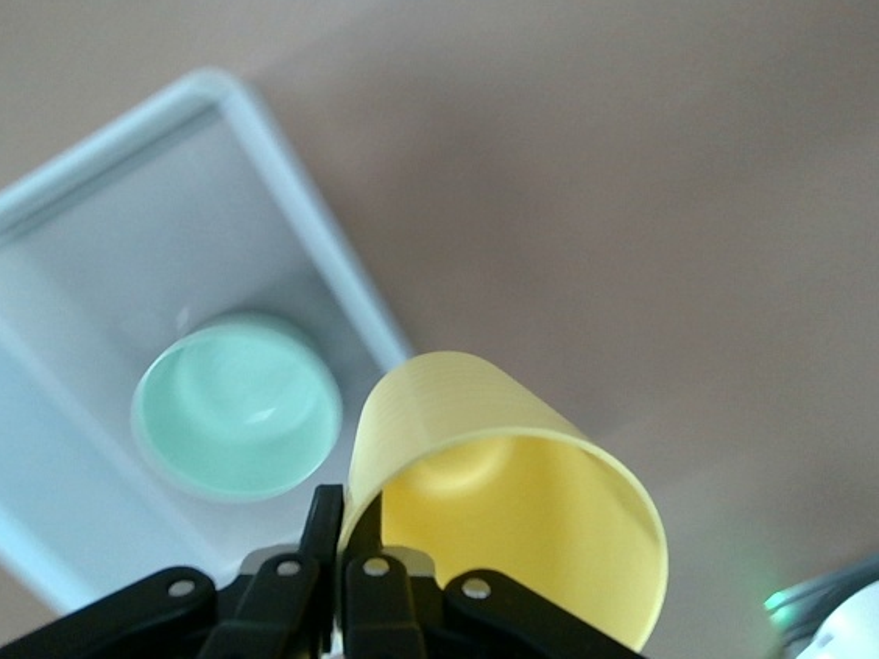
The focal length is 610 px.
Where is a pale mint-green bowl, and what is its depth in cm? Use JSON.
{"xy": [236, 418], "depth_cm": 41.4}
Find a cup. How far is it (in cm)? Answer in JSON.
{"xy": [490, 480], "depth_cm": 23.2}
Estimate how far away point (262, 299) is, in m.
0.387
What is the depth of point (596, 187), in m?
0.372
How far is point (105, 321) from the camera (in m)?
0.386
